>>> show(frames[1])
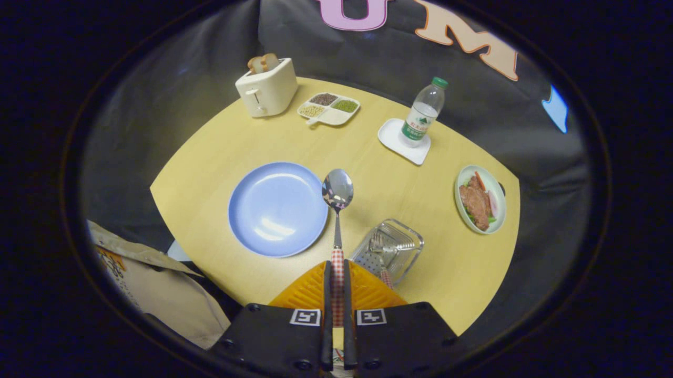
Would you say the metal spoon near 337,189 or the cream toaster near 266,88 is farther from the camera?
The cream toaster lies farther out.
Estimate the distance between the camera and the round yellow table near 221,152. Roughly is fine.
That's 40 cm.
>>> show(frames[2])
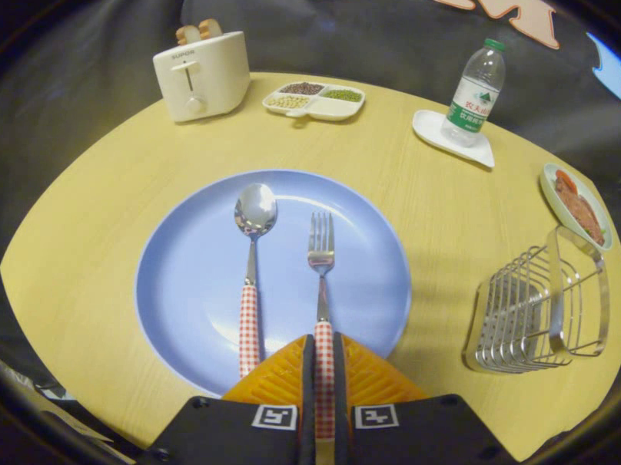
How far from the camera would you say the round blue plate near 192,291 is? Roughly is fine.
It's roughly 18 cm from the lens.
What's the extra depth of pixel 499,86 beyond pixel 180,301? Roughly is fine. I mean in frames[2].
Something like 4 cm.
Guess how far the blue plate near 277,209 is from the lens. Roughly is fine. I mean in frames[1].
Close to 33 cm.
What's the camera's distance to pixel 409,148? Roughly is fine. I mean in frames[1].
It's about 41 cm away.
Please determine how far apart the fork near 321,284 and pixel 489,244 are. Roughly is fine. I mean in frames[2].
Looks like 19 cm.
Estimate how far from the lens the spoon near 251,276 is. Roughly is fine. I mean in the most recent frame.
Its depth is about 19 cm.
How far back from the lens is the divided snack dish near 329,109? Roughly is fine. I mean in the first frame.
Looks like 45 cm.
